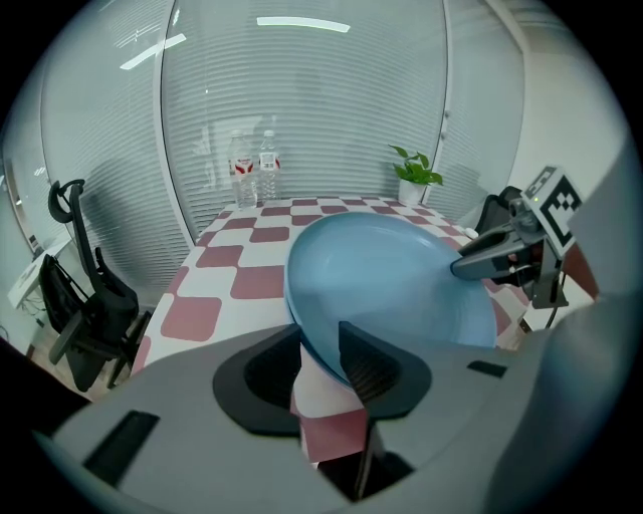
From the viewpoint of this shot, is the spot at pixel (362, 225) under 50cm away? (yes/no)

yes

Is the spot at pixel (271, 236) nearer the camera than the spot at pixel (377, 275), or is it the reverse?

the spot at pixel (377, 275)

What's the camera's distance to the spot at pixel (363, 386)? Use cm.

6.9cm

